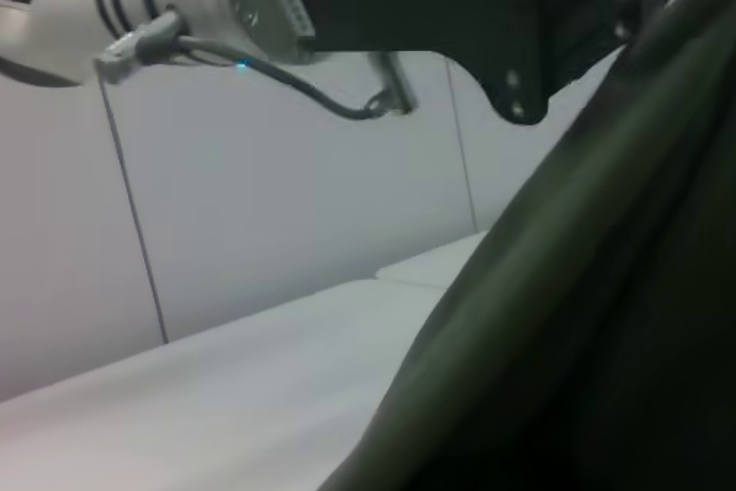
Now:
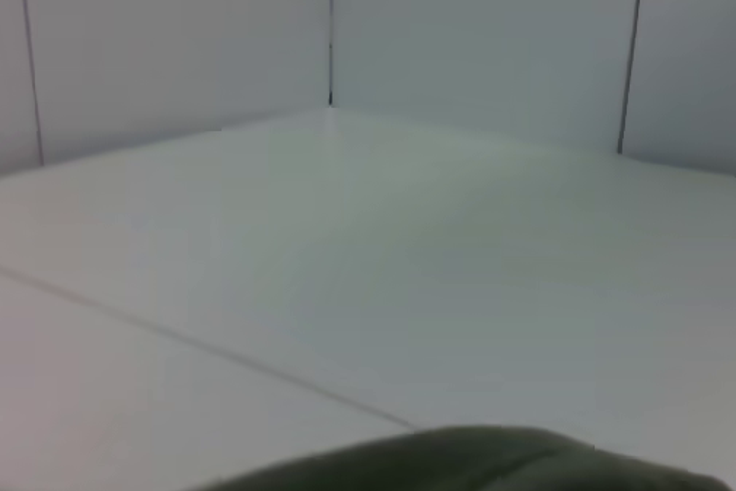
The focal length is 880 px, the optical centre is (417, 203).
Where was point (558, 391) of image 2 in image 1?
out of view
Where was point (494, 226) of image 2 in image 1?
out of view
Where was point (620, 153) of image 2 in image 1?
out of view
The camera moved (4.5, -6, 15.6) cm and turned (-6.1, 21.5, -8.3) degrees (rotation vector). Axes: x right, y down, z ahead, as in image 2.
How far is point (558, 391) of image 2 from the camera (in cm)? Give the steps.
Match in image 1: out of view, so can't triangulate
Depth by eye ≈ 46.2 cm
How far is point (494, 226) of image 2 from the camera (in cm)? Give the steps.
Match in image 1: out of view, so can't triangulate
Depth by eye ≈ 72.6 cm
